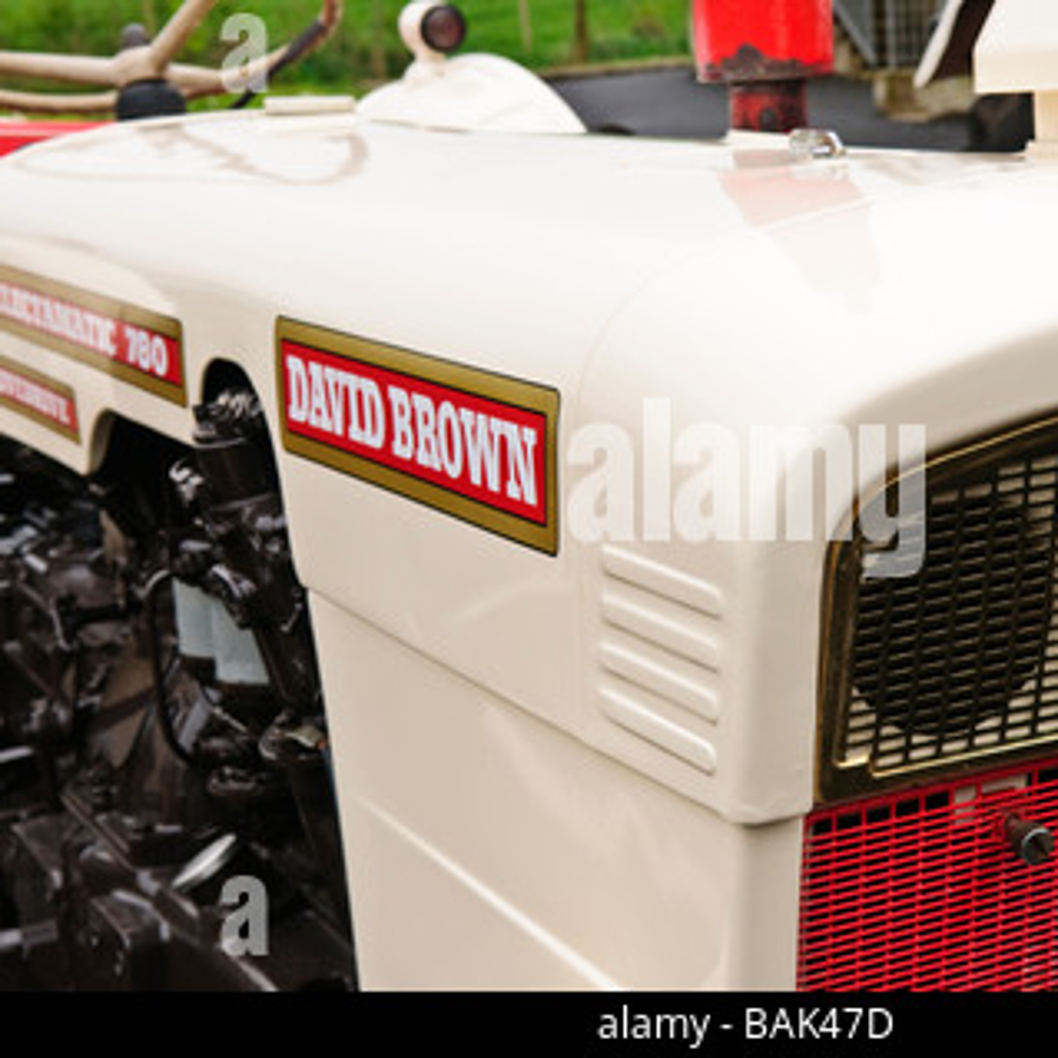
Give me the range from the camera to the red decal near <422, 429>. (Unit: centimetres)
146 cm
